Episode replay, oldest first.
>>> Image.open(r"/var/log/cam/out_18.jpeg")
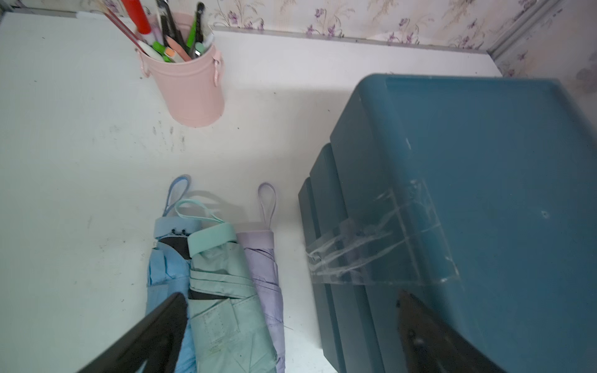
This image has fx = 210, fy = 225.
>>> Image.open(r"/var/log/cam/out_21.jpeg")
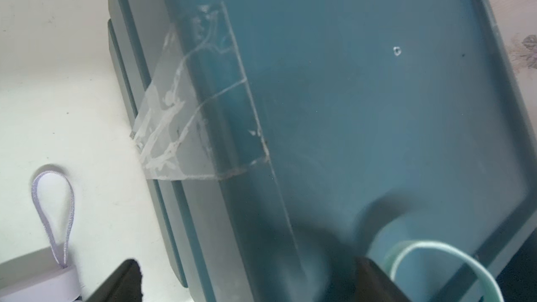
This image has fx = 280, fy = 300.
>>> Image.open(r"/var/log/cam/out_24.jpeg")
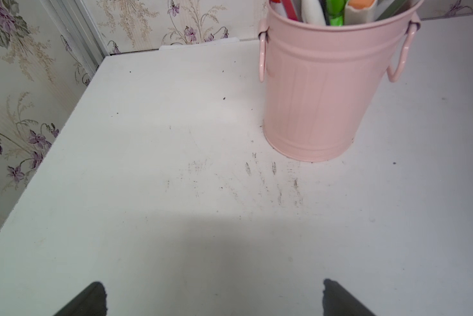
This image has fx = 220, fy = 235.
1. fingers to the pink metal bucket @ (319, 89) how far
About 13.8 cm
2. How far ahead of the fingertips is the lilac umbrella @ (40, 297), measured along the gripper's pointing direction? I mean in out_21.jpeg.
About 6.9 cm
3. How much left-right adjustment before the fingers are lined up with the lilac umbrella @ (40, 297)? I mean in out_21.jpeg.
Left by 15.8 cm
